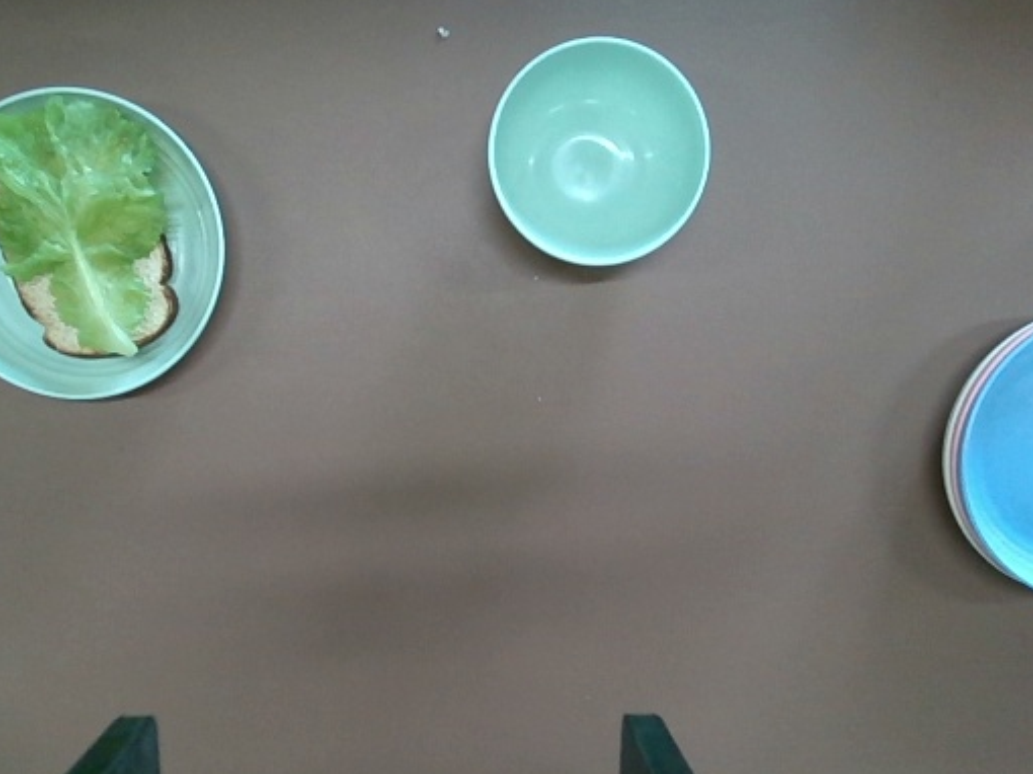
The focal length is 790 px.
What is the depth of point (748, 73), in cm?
51.8
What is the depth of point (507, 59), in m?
0.517
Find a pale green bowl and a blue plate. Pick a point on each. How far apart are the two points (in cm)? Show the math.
Pale green bowl: pixel (600, 132), depth ≈ 50.3 cm
Blue plate: pixel (1023, 438), depth ≈ 54.2 cm
Gap in the image plane ≈ 36.2 cm
Depth gap = 54.2 − 50.3 = 3.9 cm
Total distance = √(gap in the image plane² + depth gap²) = √(36.2² + 3.9²) = 36.4 cm
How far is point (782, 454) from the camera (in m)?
0.548
